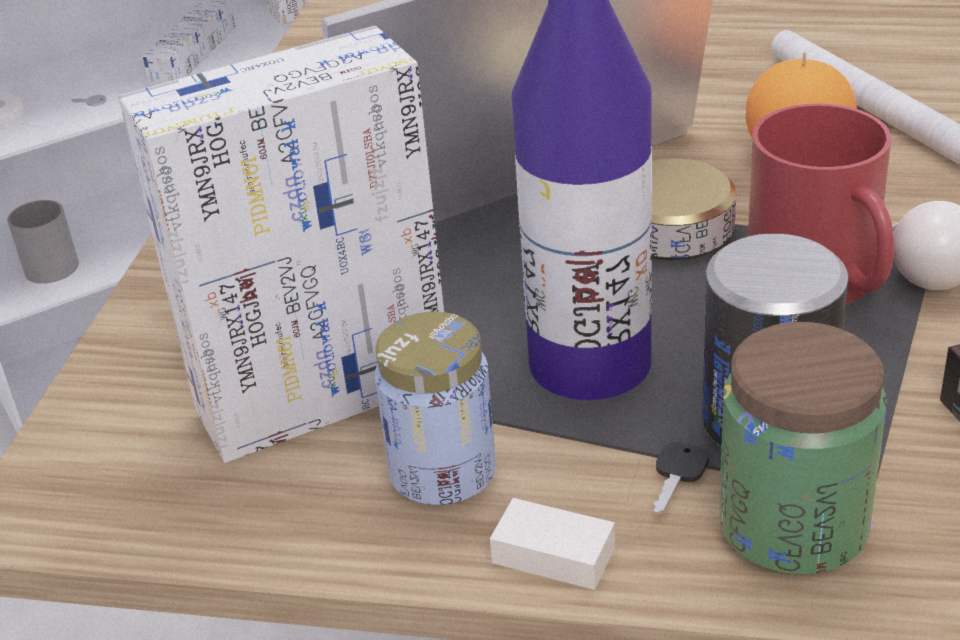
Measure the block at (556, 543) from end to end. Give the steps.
Actual span ≈ 6.1 cm
Edge pixels: (496, 528), (609, 557)
Span in pixels = √((609 − 496)² + (557 − 528)²) = 117 px
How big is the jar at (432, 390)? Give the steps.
Actual span ≈ 10.6 cm
Edge pixels: (426, 312), (442, 504)
Span in pixels = √((442 − 426)² + (504 − 312)²) = 193 px
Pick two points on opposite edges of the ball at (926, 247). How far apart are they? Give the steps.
Actual span ≈ 5.3 cm
Edge pixels: (926, 203), (926, 288)
Span in pixels = 288 − 203 = 85 px
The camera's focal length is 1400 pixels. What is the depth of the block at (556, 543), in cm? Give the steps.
Depth = focal length × actual span / span in pixels = 1400 × 6.1 / 117 = 73.0 cm
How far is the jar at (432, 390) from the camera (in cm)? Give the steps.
Depth = focal length × actual span / span in pixels = 1400 × 10.6 / 193 = 76.9 cm
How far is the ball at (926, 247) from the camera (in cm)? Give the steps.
Depth = focal length × actual span / span in pixels = 1400 × 5.3 / 85 = 87.3 cm
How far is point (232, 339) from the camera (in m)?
0.773
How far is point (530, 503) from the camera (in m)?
0.748
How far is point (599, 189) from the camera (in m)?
0.752
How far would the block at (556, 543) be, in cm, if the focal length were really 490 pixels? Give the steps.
Depth = focal length × actual span / span in pixels = 490 × 6.1 / 117 = 25.5 cm
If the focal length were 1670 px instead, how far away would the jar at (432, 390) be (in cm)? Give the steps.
Depth = focal length × actual span / span in pixels = 1670 × 10.6 / 193 = 91.7 cm
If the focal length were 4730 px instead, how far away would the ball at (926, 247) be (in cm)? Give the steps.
Depth = focal length × actual span / span in pixels = 4730 × 5.3 / 85 = 294.9 cm
